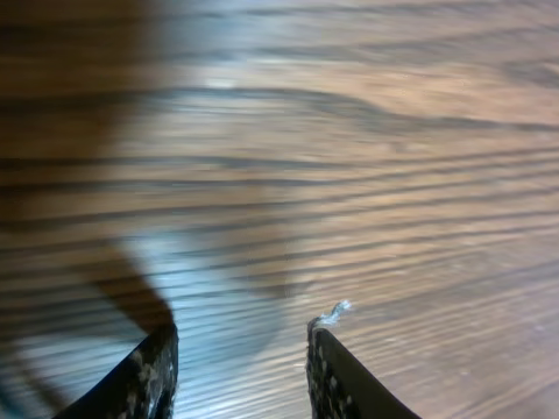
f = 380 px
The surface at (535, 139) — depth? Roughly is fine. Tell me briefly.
About 0.12 metres.
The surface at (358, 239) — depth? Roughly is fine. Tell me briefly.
About 0.11 metres.
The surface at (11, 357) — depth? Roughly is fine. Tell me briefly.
About 0.08 metres.
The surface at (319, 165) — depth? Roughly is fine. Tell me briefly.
About 0.09 metres.
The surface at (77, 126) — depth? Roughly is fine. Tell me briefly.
About 0.06 metres.
